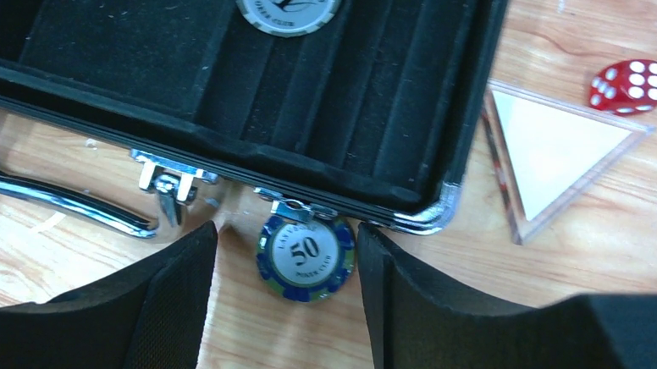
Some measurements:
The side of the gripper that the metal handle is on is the left.
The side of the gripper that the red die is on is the right.
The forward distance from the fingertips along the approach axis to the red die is 0.04 m.
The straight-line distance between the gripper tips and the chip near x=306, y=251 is 0.01 m.
